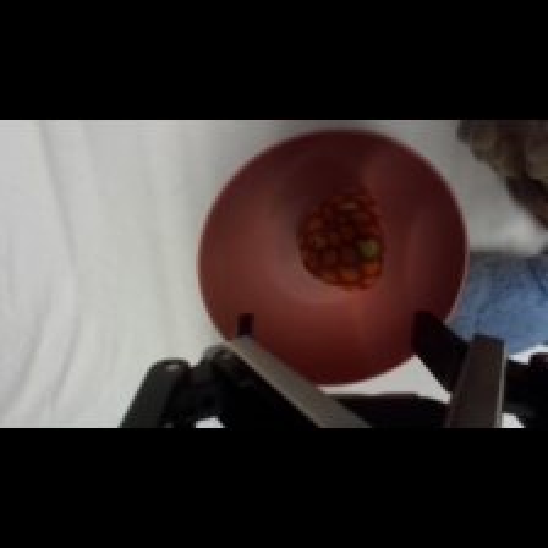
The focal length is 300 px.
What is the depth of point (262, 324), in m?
0.238
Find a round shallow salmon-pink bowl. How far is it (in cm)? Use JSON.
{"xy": [258, 233], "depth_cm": 23.2}
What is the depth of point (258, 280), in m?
0.242
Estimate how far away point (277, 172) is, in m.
0.196
